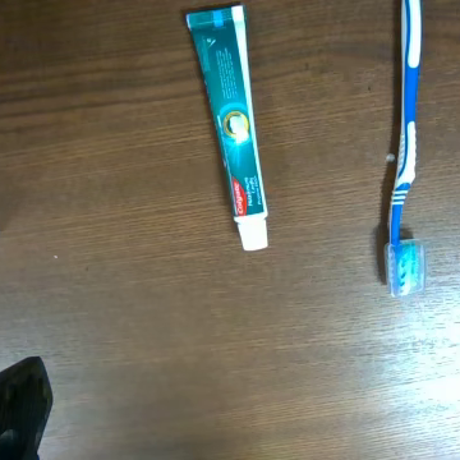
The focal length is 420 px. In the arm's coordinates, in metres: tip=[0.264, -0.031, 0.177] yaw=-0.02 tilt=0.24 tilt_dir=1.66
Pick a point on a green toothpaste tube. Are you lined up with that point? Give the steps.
Green toothpaste tube: pixel (216, 24)
Where the gripper would land: (256, 233)
Gap right in the image ≈ -0.026 m
Gap up in the image ≈ 0.126 m
Image right, in the arm's axes = (cos(yaw), sin(yaw)) = (cos(-0.02), sin(-0.02)) = (1.000, -0.020)
Image up, in the arm's axes = (-sin(yaw), cos(yaw)) = (0.020, 1.000)
Move = gap right × image right + gap up × image up = -0.026 × (1.000, -0.020) + 0.126 × (0.020, 1.000) = (-0.023, 0.127) m
Target = tip + move = (0.264, -0.031) + (-0.023, 0.127) = (0.241, 0.096) m
Length of the move = √((-0.023)² + 0.127²) = 0.129 m
Lined up (within 0.02 m)? 0.129 ≥ 0.02, so no
